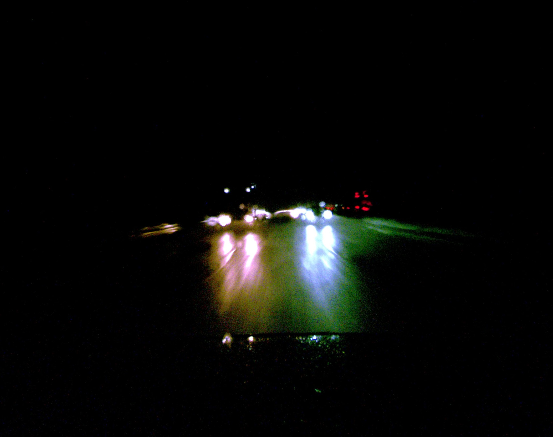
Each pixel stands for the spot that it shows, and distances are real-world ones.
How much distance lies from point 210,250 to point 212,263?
2.65 m

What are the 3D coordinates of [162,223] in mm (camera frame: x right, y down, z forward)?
(-9737, 444, 20672)

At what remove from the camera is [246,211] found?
2067 centimetres

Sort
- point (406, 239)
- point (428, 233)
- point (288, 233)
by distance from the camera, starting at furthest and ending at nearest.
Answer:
1. point (288, 233)
2. point (406, 239)
3. point (428, 233)

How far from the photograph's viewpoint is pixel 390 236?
13.2 m

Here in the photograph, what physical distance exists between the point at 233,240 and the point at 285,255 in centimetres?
606

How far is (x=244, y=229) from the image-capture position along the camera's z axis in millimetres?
21778

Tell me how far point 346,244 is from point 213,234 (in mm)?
10857

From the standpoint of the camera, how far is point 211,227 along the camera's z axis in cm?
2328

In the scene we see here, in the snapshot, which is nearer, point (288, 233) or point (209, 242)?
point (209, 242)

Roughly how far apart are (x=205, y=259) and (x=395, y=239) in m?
8.76

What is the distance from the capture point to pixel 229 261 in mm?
8140

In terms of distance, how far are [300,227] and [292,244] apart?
1010 cm

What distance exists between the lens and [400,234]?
43.2ft

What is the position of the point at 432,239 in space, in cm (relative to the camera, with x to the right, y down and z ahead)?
(685, 91, 1040)

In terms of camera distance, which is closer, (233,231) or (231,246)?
(231,246)

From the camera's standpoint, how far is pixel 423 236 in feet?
36.8

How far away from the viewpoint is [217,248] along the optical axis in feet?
36.3

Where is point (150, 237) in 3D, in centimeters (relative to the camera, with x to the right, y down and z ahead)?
(-638, 97, 1227)

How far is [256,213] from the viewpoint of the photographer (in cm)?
2361

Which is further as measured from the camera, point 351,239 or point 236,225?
point 236,225

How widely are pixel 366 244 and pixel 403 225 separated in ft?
13.8

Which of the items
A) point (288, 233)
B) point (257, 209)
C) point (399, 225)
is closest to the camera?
point (399, 225)
